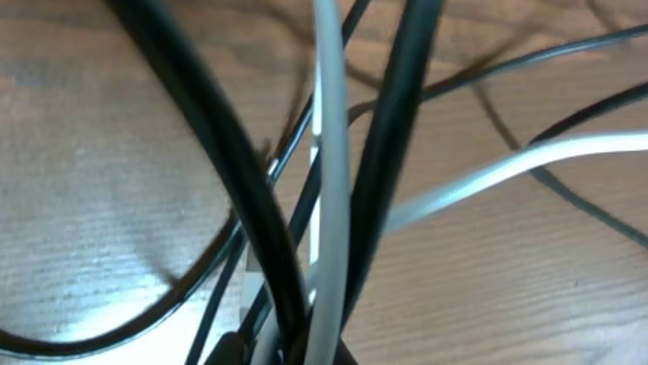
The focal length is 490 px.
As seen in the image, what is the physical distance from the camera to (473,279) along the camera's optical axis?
269mm

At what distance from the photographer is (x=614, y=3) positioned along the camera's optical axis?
0.274 meters

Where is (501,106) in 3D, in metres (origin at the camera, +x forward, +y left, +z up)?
(0.254, -0.088, 0.038)

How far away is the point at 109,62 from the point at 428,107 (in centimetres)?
14.2

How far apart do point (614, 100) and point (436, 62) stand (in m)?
0.123

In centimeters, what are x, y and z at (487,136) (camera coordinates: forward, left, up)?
(25.4, -8.2, 2.3)

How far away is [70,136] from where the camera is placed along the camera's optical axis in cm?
17.2

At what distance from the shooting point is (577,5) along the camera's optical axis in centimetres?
26.3

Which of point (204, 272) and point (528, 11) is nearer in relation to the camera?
point (204, 272)

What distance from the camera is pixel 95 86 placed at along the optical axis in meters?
0.173

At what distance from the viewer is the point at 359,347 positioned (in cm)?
24.5

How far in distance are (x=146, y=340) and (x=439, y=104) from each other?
0.169 meters

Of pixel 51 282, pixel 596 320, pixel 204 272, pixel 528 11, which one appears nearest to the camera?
pixel 51 282

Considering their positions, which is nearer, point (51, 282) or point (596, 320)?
point (51, 282)

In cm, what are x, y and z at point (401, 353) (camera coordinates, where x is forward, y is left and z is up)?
(25.7, -4.0, -8.9)

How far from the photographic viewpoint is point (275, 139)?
8.12 inches

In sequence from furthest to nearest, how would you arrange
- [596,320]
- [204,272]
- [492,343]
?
1. [596,320]
2. [492,343]
3. [204,272]

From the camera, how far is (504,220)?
270 mm

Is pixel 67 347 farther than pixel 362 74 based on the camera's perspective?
No

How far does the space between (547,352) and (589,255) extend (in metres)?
0.063

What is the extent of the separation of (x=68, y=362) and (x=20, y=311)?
0.094ft

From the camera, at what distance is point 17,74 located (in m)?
0.162
